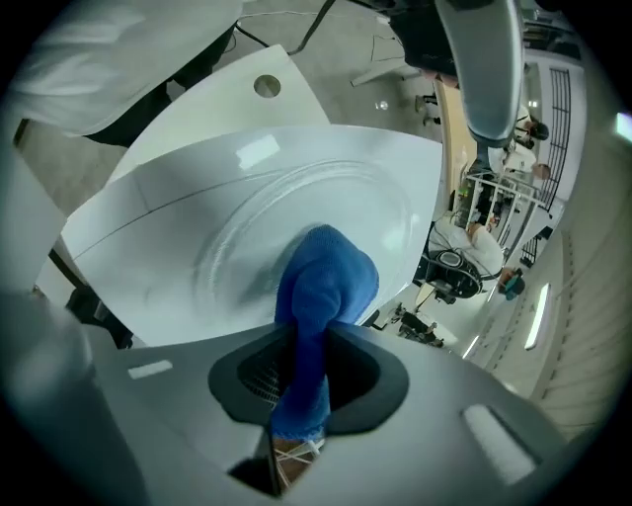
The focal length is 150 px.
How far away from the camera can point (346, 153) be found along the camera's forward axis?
0.12 metres

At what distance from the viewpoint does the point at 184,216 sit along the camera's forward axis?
0.08m

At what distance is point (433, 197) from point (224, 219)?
0.981 ft

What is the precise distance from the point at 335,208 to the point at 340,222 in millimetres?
15

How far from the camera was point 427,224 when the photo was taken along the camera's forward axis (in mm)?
236

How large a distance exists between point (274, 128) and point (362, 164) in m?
0.09

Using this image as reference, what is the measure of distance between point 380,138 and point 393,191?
6.3 centimetres

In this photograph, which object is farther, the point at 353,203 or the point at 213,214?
the point at 353,203

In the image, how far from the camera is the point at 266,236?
121mm

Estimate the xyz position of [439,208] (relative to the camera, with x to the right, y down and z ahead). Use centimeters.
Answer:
(259.3, -80.9, 249.7)

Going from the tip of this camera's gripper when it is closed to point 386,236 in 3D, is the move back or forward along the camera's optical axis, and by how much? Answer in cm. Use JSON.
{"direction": "forward", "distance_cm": 8.6}

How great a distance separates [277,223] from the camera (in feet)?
0.40

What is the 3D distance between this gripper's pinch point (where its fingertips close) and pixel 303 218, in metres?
0.08

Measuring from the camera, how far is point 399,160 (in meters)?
0.15

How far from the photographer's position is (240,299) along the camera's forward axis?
0.410ft

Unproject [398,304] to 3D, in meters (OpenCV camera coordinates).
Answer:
(2.293, 1.577, 3.613)

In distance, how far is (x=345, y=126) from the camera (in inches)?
4.24

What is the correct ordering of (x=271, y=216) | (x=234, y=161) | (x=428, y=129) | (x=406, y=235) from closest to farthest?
(x=234, y=161) → (x=271, y=216) → (x=406, y=235) → (x=428, y=129)

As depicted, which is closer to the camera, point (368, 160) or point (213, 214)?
point (213, 214)

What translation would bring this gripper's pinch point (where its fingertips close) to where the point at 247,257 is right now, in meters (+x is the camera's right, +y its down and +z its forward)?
(-0.050, -0.044, 0.015)

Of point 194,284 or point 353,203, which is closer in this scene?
point 194,284

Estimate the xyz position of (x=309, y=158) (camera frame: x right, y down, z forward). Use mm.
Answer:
(-4, -70, 107)

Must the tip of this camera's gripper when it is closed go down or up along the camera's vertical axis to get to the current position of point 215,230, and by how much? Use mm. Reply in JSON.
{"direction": "up", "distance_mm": 65}

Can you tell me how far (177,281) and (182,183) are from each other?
7.7cm

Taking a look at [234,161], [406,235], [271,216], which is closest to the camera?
[234,161]

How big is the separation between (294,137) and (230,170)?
52mm

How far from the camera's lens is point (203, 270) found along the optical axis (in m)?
0.10
